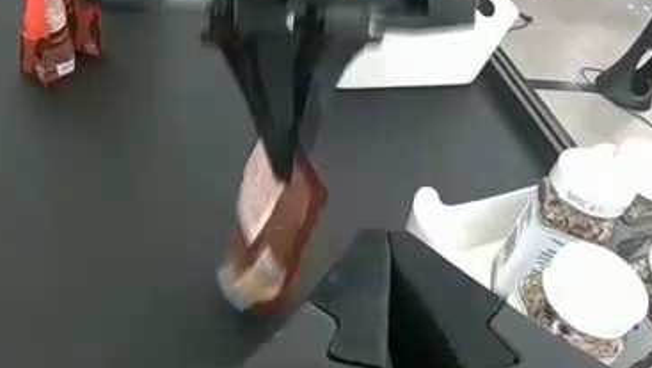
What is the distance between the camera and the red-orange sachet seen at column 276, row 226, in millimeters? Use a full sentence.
The distance from the camera to the red-orange sachet seen at column 276, row 226 is 285 mm.
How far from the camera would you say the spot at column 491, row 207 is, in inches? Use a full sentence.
In this image, the depth of the spot at column 491, row 207 is roughly 14.9 in.
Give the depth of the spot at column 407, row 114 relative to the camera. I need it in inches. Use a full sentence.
Measured from the camera, the spot at column 407, row 114 is 20.6 in away.
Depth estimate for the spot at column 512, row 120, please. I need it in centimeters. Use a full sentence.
From the lens, the spot at column 512, row 120 is about 55.4 cm away.
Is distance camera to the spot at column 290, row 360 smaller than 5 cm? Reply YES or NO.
NO.
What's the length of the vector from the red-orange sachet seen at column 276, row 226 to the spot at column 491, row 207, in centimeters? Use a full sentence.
The actual distance between the red-orange sachet seen at column 276, row 226 and the spot at column 491, row 207 is close to 16.3 cm.
